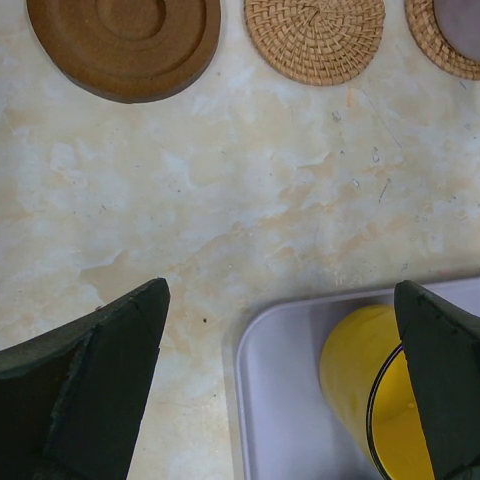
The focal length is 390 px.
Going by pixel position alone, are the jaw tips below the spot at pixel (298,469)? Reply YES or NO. NO.
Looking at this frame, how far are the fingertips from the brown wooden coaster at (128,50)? 18.0 cm.
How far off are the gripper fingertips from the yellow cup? 7.0 cm.
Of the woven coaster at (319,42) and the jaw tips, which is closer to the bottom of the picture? The jaw tips.
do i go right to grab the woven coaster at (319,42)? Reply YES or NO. YES.
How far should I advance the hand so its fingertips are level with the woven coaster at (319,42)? 18.7 cm.
